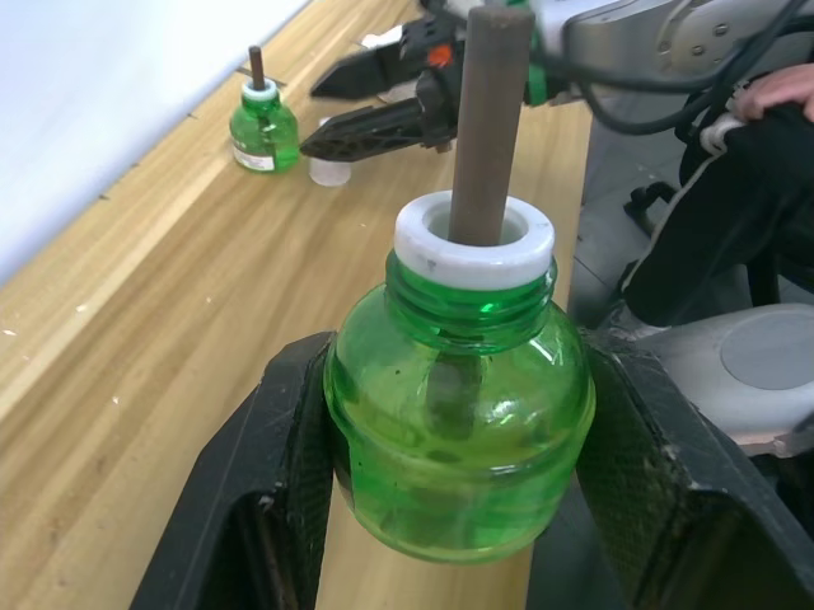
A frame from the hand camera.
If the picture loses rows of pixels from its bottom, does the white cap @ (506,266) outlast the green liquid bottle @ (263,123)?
no
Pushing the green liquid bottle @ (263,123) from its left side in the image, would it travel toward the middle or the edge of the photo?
the middle
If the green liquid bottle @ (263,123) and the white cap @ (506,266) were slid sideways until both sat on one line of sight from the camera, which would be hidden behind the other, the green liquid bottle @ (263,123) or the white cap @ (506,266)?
the green liquid bottle
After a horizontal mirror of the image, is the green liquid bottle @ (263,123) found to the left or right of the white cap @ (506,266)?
right
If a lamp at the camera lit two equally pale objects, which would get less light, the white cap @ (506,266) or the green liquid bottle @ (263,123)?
the green liquid bottle
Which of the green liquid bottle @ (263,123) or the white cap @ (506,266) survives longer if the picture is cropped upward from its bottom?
the green liquid bottle
